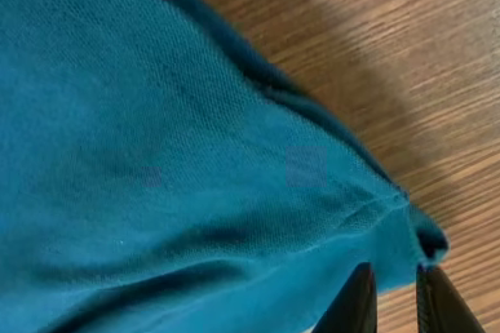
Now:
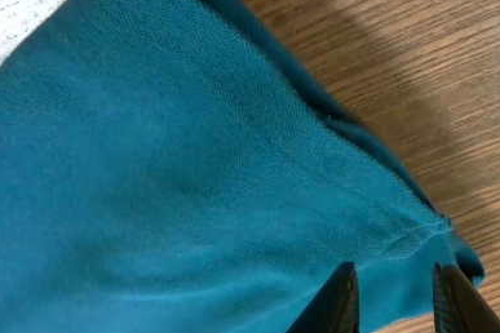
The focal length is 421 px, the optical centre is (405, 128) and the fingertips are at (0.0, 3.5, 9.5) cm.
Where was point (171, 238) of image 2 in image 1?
[110, 225]
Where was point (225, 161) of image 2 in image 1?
[159, 139]
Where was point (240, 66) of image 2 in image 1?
[167, 33]
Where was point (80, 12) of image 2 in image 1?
out of view
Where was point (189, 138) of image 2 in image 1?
[118, 116]
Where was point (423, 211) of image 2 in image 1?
[377, 182]
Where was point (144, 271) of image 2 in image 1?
[83, 262]
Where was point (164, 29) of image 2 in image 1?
out of view
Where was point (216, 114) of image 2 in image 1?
[144, 87]
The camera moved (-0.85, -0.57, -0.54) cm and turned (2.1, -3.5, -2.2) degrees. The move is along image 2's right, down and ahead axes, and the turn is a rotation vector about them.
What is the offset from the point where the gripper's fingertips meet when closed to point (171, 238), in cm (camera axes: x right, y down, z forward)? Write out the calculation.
Match in image 1: (110, 225)
Lens distortion: small, but the point shifts too little to triangulate reliably
Depth by eye ~ 17.3 cm
Right of the camera = (x - centre x) * depth / focal length = (171 - 405) * 17.3 / 421 = -9.6 cm
Down from the camera = (y - centre y) * depth / focal length = (238 - 128) * 17.3 / 421 = 4.5 cm
From the fingertips = (right, down, depth) - fingertips = (-9.6, 4.5, 17.3) - (0.0, 3.5, 9.5) = (-9.6, 1.0, 7.8) cm
If I closed now, would that point be between the fingertips? no
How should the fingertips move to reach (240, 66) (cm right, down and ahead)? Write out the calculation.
Match in image 1: (167, 33)
Lens distortion: small, but the point shifts too little to triangulate reliably
Depth by eye ~ 13.0 cm
Right of the camera = (x - centre x) * depth / focal length = (240 - 405) * 13.0 / 421 = -5.1 cm
Down from the camera = (y - centre y) * depth / focal length = (66 - 128) * 13.0 / 421 = -1.9 cm
From the fingertips = (right, down, depth) - fingertips = (-5.1, -1.9, 13.0) - (0.0, 3.5, 9.5) = (-5.1, -5.4, 3.5) cm
If I closed now, would that point be between the fingertips? no
